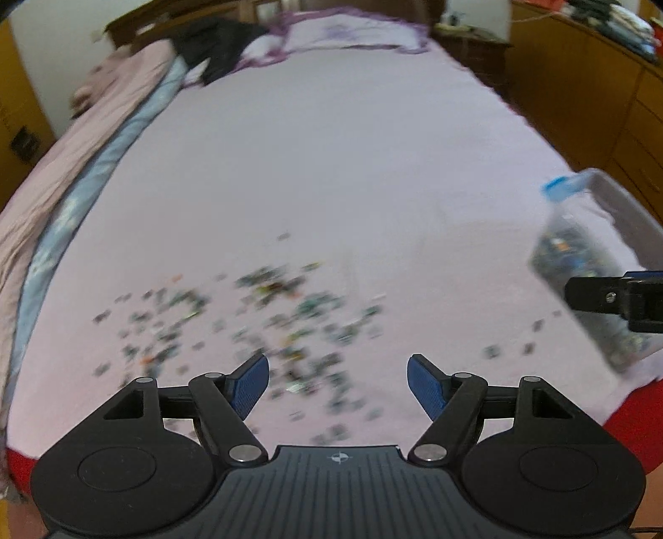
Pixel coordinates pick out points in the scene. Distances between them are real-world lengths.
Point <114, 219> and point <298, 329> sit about 55.0 centimetres from each other.
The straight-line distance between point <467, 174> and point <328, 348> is 43.0 centimetres.
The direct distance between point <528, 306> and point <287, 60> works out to 131.2 centimetres.
